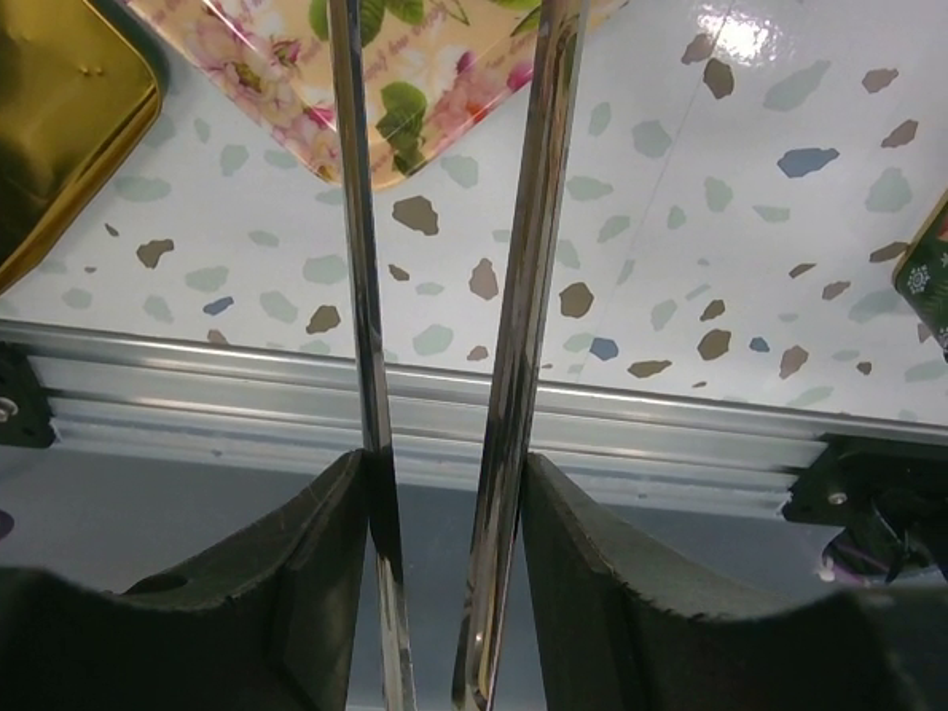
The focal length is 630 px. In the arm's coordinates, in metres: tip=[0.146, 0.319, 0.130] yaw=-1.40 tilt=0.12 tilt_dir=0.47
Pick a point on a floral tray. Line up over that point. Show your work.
Floral tray: at (443, 59)
Where the gripper would land: (459, 215)
Gap right in the picture ≈ -0.005 m
Gap up in the picture ≈ 0.057 m
Picture right, in the arm's axes = (cos(yaw), sin(yaw)) = (cos(-1.40), sin(-1.40)) = (0.170, -0.985)
Picture up, in the arm's axes = (-sin(yaw), cos(yaw)) = (0.985, 0.170)
Move = gap right × picture right + gap up × picture up = -0.005 × (0.170, -0.985) + 0.057 × (0.985, 0.170) = (0.055, 0.015) m
New position = tip + move = (0.146, 0.319) + (0.055, 0.015) = (0.201, 0.334) m
Length of the move = √(0.055² + 0.015²) = 0.057 m
Lined up already (within 0.02 m)? 0.057 ≥ 0.02, so no
